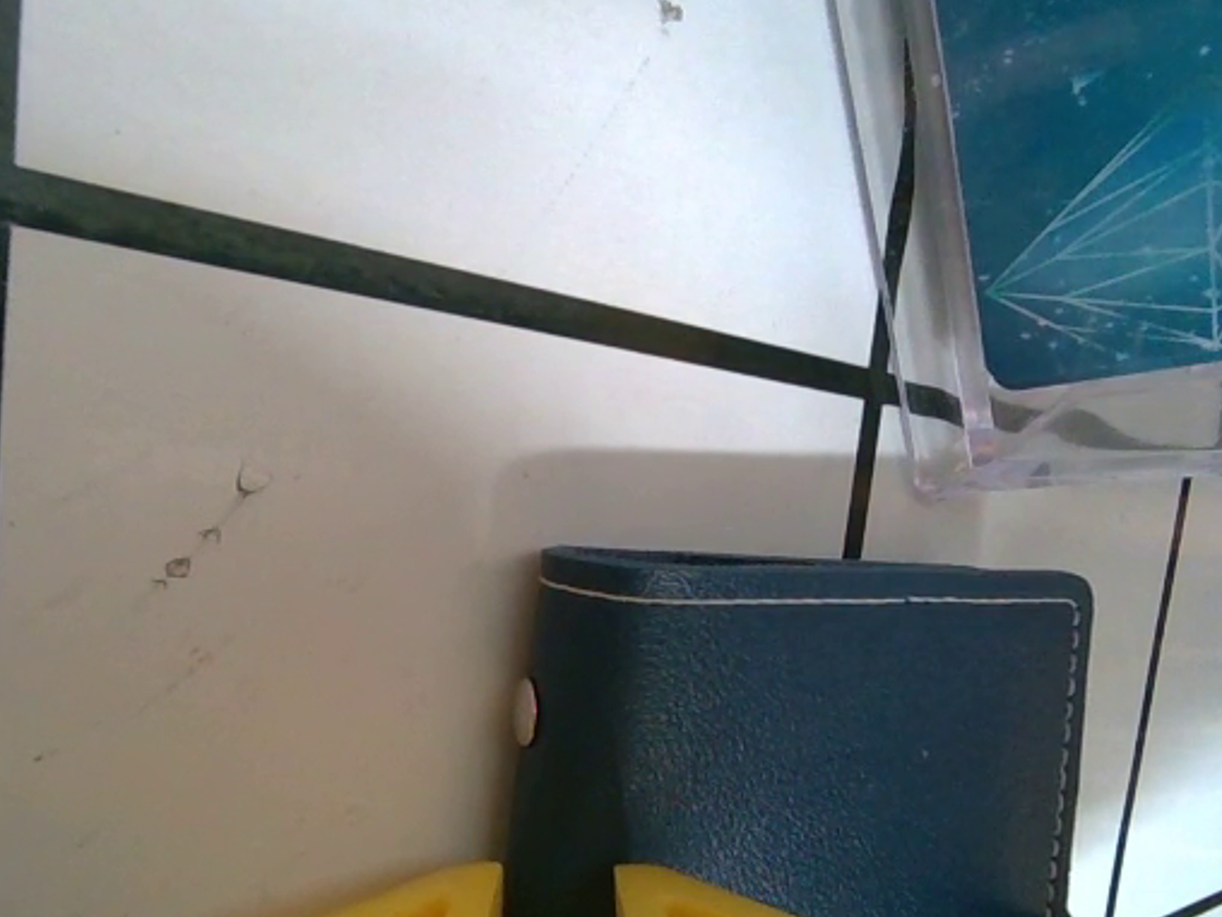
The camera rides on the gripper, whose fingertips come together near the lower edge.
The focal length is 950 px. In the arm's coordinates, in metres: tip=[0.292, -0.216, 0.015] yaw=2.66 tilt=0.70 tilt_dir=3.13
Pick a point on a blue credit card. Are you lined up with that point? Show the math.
Blue credit card: pixel (1134, 114)
Where the gripper would land if lowered straight down: (558, 910)
Offset right in the image ≈ 0.060 m
Offset up in the image ≈ 0.080 m
Image right, in the arm's axes = (cos(yaw), sin(yaw)) = (cos(2.66), sin(2.66)) = (-0.886, 0.463)
Image up, in the arm's axes = (-sin(yaw), cos(yaw)) = (-0.463, -0.886)
Move = offset right × image right + offset up × image up = 0.060 × (-0.886, 0.463) + 0.080 × (-0.463, -0.886) = (-0.090, -0.043) m
Goal = tip + move = (0.292, -0.216) + (-0.090, -0.043) = (0.202, -0.259) m
Distance to move = √((-0.090)² + (-0.043)²) = 0.100 m
Lined up (within 0.02 m)? 0.100 ≥ 0.02, so no
